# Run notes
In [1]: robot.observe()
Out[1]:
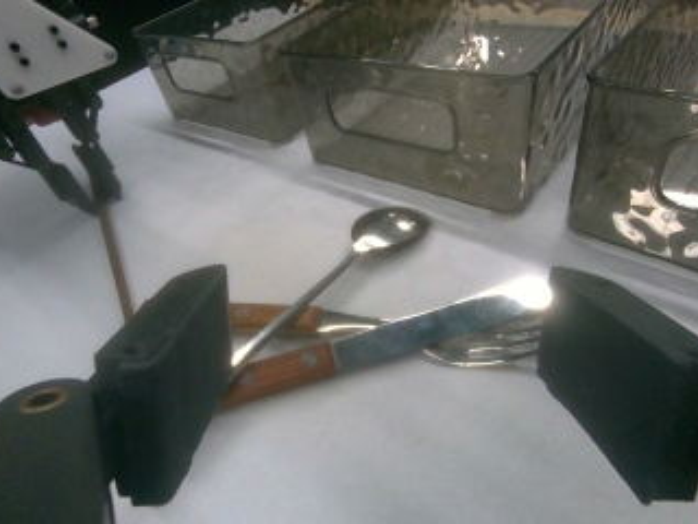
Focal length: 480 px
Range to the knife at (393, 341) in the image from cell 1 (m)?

0.197 meters

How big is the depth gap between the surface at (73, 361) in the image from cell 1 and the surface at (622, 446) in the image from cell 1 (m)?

0.156 meters

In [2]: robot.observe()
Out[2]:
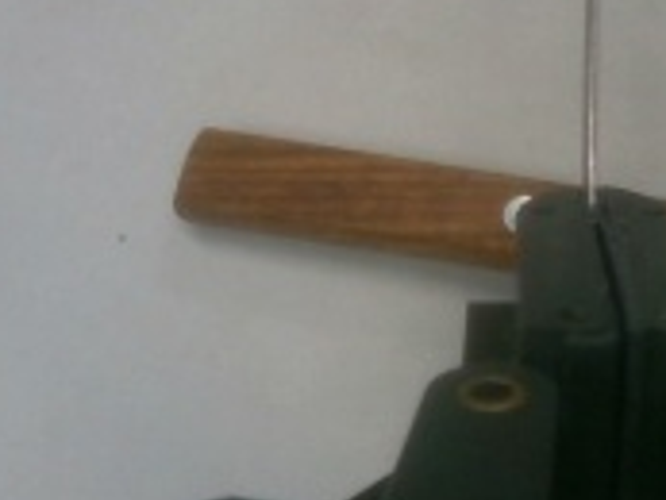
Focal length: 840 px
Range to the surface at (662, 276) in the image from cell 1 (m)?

0.207 meters

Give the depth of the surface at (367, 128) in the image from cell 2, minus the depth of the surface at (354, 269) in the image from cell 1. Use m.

-0.095 meters

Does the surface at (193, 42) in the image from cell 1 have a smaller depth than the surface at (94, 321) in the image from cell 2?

No

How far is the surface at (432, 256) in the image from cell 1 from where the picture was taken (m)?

0.242 meters

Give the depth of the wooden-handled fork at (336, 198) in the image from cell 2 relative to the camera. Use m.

0.136 meters

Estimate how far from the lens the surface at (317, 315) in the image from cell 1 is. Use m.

0.213 meters

